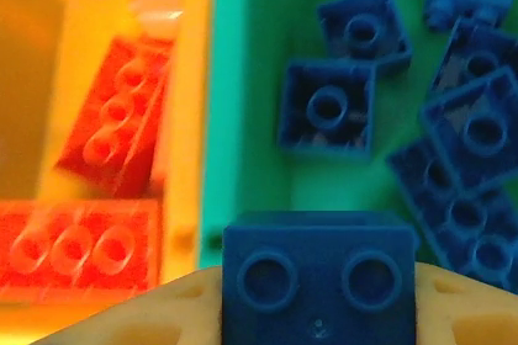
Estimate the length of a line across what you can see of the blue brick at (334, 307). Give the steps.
Actual size ≈ 3.0 cm
Opposite edges: (222, 307), (415, 307)
Size in pixels = 415 - 222 = 193 px
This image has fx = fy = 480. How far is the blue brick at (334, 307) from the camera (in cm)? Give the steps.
Depth = focal length · actual size / size in pixels = 480 · 3.0 / 193 = 7.5 cm
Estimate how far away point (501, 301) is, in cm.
7.4
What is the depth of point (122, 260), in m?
0.16
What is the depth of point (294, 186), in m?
0.20
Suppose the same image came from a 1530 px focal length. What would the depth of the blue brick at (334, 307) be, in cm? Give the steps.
Depth = focal length · actual size / size in pixels = 1530 · 3.0 / 193 = 23.8 cm
